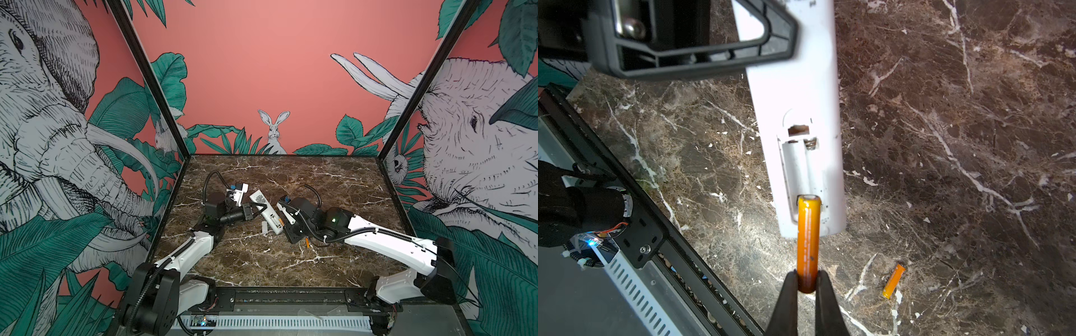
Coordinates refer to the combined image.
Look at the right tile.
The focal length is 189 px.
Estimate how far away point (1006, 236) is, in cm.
23.3
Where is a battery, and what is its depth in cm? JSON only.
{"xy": [809, 238], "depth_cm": 8.5}
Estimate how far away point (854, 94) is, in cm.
28.5
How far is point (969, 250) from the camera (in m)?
0.24
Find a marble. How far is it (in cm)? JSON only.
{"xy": [945, 145], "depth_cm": 25.7}
